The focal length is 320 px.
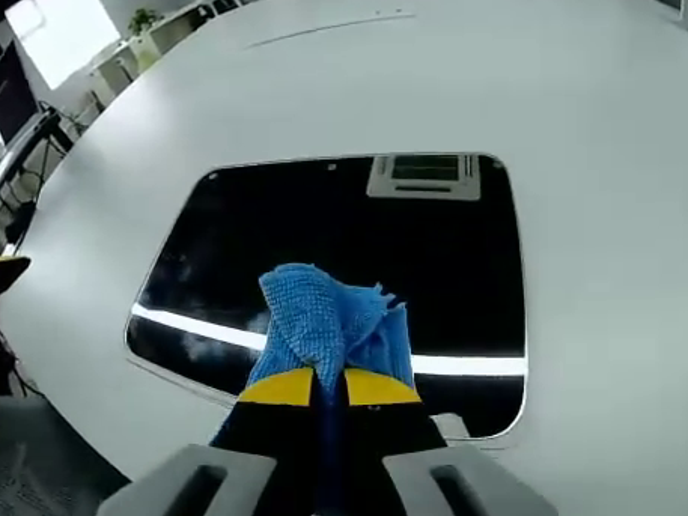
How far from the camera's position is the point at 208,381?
0.478 feet

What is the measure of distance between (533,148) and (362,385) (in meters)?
0.187

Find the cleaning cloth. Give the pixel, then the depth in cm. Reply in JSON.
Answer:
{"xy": [324, 322], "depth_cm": 11.2}

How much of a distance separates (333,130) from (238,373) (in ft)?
0.628

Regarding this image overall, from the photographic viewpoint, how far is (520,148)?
182 millimetres

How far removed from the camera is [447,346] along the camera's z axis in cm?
12.9

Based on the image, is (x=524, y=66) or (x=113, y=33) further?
(x=113, y=33)

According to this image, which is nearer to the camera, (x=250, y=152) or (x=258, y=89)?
(x=250, y=152)

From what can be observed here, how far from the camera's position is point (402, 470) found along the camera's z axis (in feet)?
0.198

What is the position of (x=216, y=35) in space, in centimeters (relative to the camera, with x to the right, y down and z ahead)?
(-32.7, -58.8, 63.4)

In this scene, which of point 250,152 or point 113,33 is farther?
point 113,33

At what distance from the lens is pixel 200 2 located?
8.144ft

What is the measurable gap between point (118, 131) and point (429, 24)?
1.770ft

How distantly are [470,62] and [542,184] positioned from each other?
0.176 metres

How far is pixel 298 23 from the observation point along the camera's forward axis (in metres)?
0.468

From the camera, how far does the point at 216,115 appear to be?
316 mm

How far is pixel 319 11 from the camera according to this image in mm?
495

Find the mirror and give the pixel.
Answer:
[309, 254]

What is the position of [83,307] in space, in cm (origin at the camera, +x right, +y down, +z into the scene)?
(-22.3, 5.0, 20.4)
